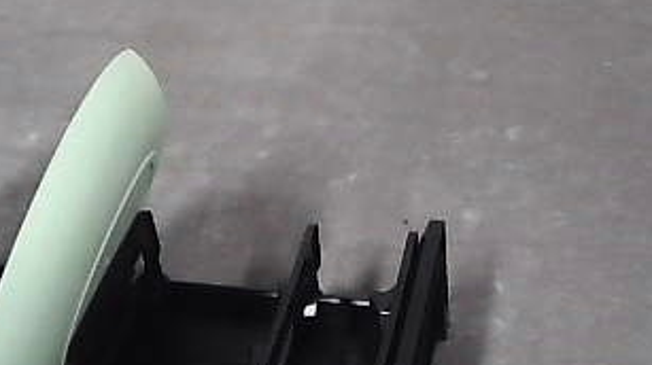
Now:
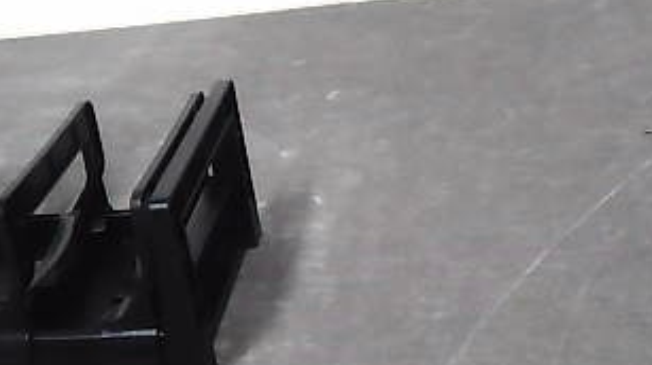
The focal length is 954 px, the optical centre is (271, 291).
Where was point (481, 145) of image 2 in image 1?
out of view
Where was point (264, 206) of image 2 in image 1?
[452, 295]
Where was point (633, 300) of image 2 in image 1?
out of view
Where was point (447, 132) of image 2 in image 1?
[623, 211]
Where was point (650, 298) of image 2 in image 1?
out of view
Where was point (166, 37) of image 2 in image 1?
[344, 9]
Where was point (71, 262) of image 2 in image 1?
[292, 356]
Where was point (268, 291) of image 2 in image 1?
out of view
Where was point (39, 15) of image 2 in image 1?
out of view
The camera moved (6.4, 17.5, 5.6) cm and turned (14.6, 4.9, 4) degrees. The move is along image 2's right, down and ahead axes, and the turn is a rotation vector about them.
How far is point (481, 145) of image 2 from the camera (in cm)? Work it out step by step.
Match in image 1: out of view, so can't triangulate
Depth ≈ 50.6 cm
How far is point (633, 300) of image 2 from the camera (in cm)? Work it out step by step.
Match in image 1: out of view, so can't triangulate
Depth ≈ 36.9 cm
